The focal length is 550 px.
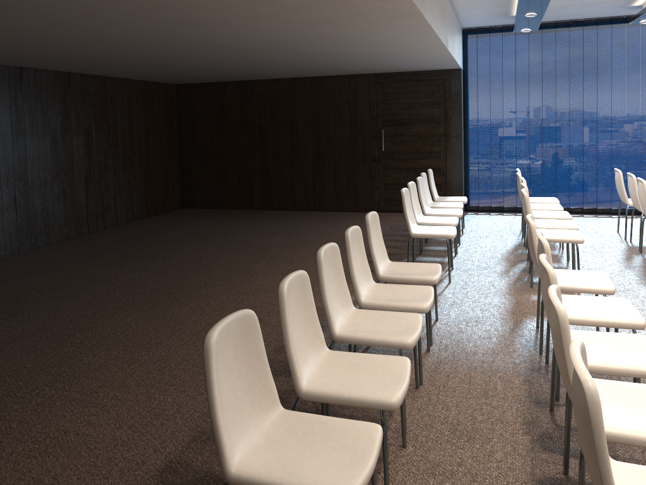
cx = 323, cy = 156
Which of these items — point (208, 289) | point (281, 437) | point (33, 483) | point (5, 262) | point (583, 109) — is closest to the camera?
point (281, 437)

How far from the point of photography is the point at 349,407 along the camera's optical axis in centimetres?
310

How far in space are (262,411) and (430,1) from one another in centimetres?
397

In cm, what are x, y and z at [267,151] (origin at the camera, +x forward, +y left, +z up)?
(1037, 104, 11)

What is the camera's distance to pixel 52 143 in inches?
309

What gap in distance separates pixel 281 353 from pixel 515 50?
7.11m

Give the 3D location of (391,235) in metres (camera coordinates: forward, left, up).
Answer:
(7.78, -0.96, -1.11)

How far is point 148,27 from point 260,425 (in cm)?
366

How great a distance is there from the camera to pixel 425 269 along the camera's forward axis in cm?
423

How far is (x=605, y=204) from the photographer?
8915 mm

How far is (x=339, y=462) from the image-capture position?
185cm

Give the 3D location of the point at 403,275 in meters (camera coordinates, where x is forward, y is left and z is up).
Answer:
(4.05, -0.59, -0.86)

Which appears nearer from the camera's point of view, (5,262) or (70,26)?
(70,26)

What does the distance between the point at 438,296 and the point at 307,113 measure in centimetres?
563

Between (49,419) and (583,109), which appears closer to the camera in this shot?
(49,419)

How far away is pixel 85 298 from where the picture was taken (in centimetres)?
526

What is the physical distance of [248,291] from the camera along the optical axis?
5.34 meters

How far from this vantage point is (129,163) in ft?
31.0

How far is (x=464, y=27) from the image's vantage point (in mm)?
9314

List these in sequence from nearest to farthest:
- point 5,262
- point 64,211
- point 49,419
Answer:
point 49,419, point 5,262, point 64,211

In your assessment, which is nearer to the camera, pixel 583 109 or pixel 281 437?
pixel 281 437

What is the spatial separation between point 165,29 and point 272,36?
1.04 m

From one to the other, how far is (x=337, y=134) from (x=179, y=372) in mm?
6706
